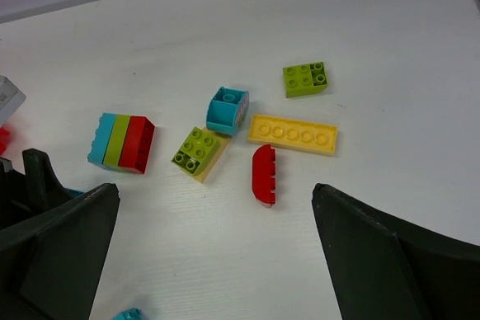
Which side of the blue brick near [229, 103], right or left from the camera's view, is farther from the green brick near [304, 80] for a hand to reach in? Left
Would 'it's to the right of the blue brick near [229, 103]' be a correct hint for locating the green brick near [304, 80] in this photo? Yes
